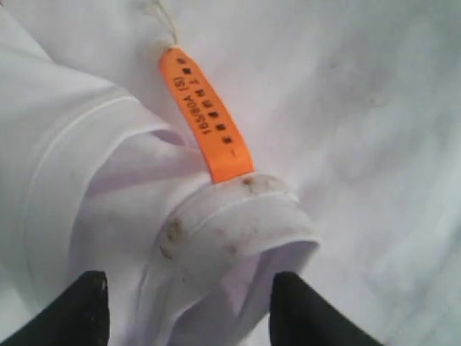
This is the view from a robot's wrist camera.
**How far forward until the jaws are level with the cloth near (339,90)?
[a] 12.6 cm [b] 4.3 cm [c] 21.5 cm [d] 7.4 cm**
[b] 4.3 cm

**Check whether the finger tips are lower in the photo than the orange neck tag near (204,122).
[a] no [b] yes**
[b] yes

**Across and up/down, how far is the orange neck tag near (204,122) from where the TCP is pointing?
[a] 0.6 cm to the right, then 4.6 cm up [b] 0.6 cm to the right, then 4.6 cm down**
[a] 0.6 cm to the right, then 4.6 cm up

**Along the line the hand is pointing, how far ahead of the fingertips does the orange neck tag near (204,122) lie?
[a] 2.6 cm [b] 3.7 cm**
[a] 2.6 cm

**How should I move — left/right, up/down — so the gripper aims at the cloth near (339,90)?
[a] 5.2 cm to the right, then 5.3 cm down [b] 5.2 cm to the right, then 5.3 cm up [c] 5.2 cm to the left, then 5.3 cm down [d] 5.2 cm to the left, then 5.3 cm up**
[b] 5.2 cm to the right, then 5.3 cm up

